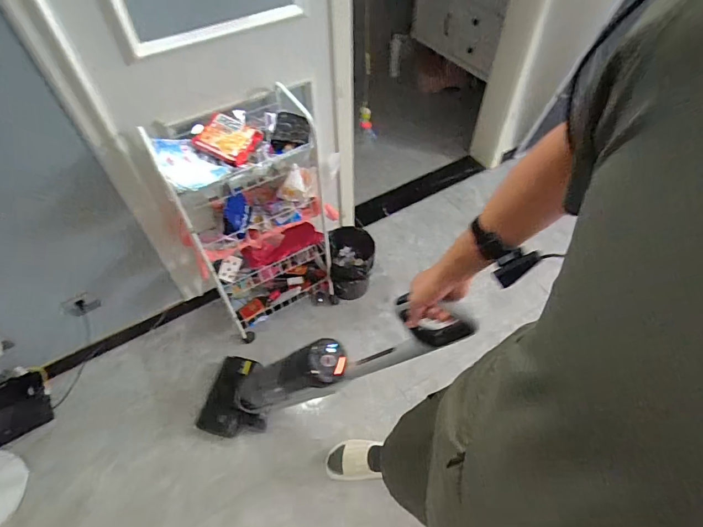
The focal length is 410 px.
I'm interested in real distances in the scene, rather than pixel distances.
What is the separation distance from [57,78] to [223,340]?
3.674ft

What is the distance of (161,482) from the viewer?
4.708 feet

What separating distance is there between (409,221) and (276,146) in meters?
1.133

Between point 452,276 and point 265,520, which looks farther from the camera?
point 265,520

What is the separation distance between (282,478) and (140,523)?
0.482 meters

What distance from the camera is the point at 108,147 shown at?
1.188 meters

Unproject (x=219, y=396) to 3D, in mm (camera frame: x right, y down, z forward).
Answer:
(-487, 490, 1512)

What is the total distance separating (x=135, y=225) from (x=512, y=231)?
131.2cm

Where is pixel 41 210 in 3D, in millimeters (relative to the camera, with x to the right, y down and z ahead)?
(-937, -161, 1240)

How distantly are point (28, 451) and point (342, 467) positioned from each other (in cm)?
117.0

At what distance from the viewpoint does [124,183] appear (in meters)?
1.308

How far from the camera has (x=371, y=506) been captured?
1.380m

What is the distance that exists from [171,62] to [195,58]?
63 mm

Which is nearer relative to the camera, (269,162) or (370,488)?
(269,162)

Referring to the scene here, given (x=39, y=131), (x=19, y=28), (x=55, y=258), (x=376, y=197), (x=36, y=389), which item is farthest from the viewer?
(x=376, y=197)

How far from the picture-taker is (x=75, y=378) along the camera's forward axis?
1632 millimetres

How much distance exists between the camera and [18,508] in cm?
141.3

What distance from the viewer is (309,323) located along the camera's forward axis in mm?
1796

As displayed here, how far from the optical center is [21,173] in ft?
3.768

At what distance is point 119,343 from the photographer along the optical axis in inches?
69.06

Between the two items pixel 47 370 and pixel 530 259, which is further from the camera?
pixel 47 370

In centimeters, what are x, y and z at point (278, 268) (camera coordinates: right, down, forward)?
(-28.7, 1.8, 161.1)

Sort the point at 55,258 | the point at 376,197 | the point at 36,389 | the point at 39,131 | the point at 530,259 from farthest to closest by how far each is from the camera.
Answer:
the point at 376,197
the point at 36,389
the point at 55,258
the point at 39,131
the point at 530,259
